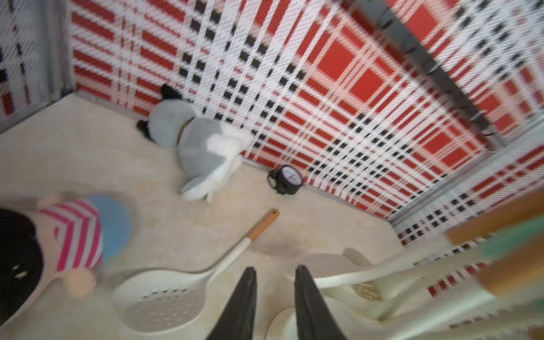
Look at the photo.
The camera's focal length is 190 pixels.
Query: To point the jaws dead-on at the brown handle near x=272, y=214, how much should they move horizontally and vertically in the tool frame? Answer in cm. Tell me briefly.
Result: Go 0.4 cm left and 22.3 cm down.
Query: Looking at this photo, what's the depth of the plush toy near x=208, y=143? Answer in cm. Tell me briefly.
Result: It's roughly 37.2 cm from the lens.
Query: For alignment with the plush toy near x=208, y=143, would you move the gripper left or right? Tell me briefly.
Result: Pretty sure it's left.
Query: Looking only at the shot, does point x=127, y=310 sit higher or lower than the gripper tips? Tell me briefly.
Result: Point x=127, y=310 is lower in the shot.
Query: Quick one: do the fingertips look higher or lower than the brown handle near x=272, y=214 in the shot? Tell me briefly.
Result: In the shot, the fingertips appear lower than the brown handle near x=272, y=214.
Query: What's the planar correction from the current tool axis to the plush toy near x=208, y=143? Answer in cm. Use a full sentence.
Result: It's 12.9 cm left and 4.0 cm down in the gripper's frame.
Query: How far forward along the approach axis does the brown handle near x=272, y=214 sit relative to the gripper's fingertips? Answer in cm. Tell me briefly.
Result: About 31.3 cm.
